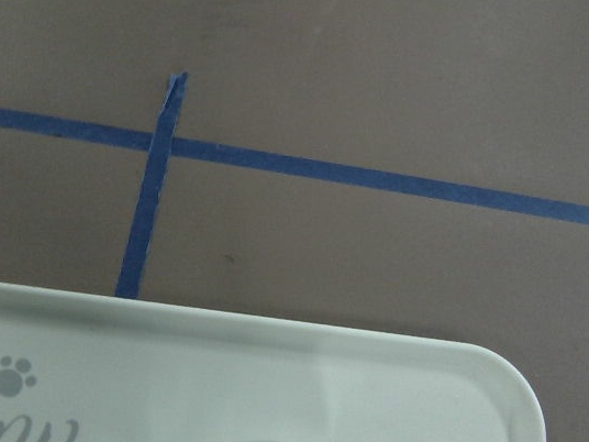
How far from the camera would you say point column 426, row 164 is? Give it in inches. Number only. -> 9.3
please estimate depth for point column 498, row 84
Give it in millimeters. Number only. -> 253
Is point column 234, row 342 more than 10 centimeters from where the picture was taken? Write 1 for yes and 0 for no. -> 1
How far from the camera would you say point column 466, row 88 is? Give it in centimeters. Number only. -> 25.1
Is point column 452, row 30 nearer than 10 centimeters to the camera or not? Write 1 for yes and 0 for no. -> 0
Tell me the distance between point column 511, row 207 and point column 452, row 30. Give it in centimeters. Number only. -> 9.6
